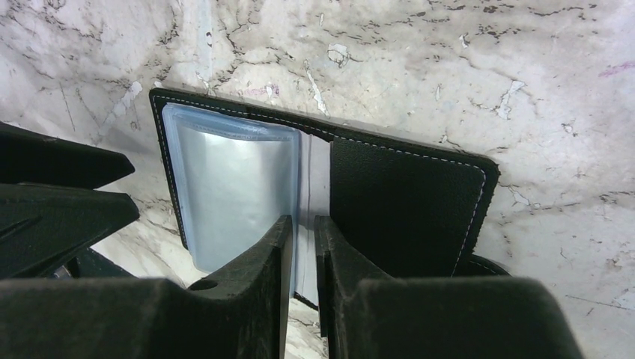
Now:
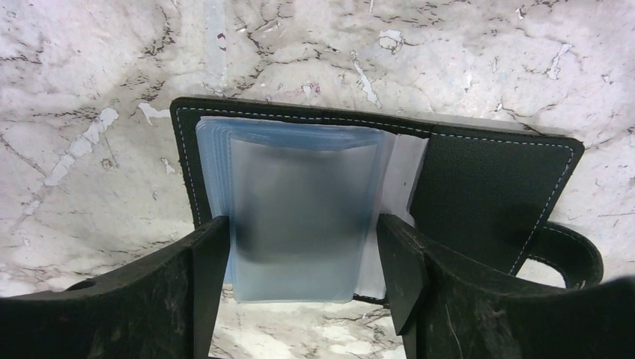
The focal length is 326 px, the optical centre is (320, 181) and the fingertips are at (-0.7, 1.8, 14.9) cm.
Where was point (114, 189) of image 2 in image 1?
[137, 147]
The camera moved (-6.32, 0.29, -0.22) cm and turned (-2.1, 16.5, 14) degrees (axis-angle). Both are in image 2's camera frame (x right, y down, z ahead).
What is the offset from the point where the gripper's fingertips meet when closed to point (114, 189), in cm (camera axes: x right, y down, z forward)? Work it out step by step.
In image 1: (137, 147)
Lens distortion: small
Without the rotation = (137, 147) rotated by (2.1, -16.5, -14) degrees = (-21, 195)
Shift in x = -21 − 114 = -135 px
Pixels from centre = -21 − 320 = -341 px
Depth = (focal length × move right − pixels from centre × move ahead) / shift = (326 × (-6.32) − (-341) × (-0.22)) / (-135) = (-2060.32 − 75.02) / (-135) = -2135.34 / (-135) = 15.8 cm
Right of the camera = (x − centre x) × depth / focal length = (114 − 320) × 15.8 / 326 = -10.0 cm
Down from the camera = (y − centre y) × depth / focal length = (189 − 181) × 15.8 / 326 = 0.4 cm
From the fingertips = (right, down, depth) − fingertips = (-10.0, 0.4, 15.8) − (-0.7, 1.8, 14.9) = (-9.3, -1.4, 0.9) cm
Between the fingers? no
